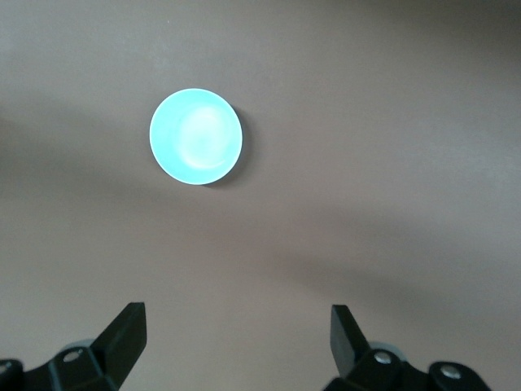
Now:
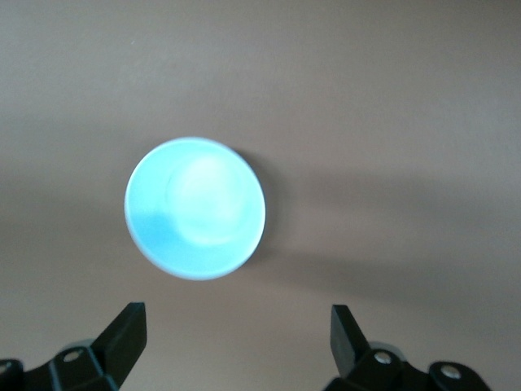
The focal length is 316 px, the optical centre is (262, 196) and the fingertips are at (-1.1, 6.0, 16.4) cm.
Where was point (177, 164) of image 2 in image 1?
[187, 108]
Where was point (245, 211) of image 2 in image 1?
[229, 147]
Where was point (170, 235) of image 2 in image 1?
[175, 156]
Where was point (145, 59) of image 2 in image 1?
[174, 34]
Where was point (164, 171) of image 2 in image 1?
[178, 112]
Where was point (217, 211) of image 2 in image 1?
[209, 145]
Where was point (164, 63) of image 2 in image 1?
[187, 39]
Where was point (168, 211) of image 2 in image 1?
[175, 141]
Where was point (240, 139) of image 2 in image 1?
[233, 99]
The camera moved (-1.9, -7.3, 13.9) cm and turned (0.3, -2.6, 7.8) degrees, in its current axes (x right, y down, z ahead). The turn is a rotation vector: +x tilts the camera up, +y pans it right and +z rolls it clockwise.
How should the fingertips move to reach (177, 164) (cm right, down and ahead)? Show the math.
Same point in image 1: (187, 108)
Lens distortion: small
Without the rotation = (187, 108) rotated by (-0.3, 2.6, -7.8) degrees = (191, 121)
Parallax in y = 121 - 164 = -43 px
Pixels from centre = 121 - 196 = -75 px
Depth = (focal length * move down - pixels from centre * move ahead) / parallax = (316 * (-7.3) - (-75) * 13.9) / (-43) = (-2306.8 - (-1042.5)) / (-43) = -1264.3 / (-43) = 29.4 cm
Right of the camera = (x - centre x) * depth / focal length = (177 - 262) * 29.4 / 316 = -7.9 cm
Down from the camera = (y - centre y) * depth / focal length = (164 - 196) * 29.4 / 316 = -3.0 cm
From the fingertips = (right, down, depth) - fingertips = (-7.9, -3.0, 29.4) - (-1.1, 6.0, 16.4) = (-6.8, -9.0, 13.0) cm
Between the fingers? no
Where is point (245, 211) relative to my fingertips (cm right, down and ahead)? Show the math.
Same point in image 1: (229, 147)
Lens distortion: small
Without the rotation = (229, 147) rotated by (-0.3, 2.6, -7.8) degrees = (237, 153)
Parallax in y = 153 - 211 = -58 px
Pixels from centre = 153 - 196 = -43 px
Depth = (focal length * move down - pixels from centre * move ahead) / parallax = (316 * (-7.3) - (-43) * 13.9) / (-58) = (-2306.8 - (-597.7)) / (-58) = -1709.1 / (-58) = 29.5 cm
Right of the camera = (x - centre x) * depth / focal length = (245 - 262) * 29.5 / 316 = -1.6 cm
Down from the camera = (y - centre y) * depth / focal length = (211 - 196) * 29.5 / 316 = 1.4 cm
From the fingertips = (right, down, depth) - fingertips = (-1.6, 1.4, 29.5) - (-1.1, 6.0, 16.4) = (-0.5, -4.6, 13.1) cm
Between the fingers? no
